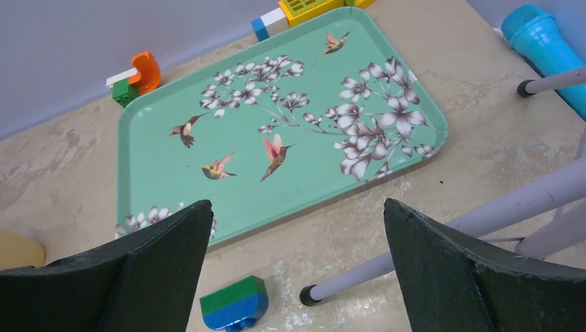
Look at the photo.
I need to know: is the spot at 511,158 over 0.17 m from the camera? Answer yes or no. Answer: yes
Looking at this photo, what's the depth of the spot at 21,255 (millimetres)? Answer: Around 400 mm.
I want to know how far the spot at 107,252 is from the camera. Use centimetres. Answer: About 7.9 cm.
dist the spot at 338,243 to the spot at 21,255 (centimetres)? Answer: Around 42.6 cm.
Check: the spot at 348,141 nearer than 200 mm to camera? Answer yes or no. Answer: no
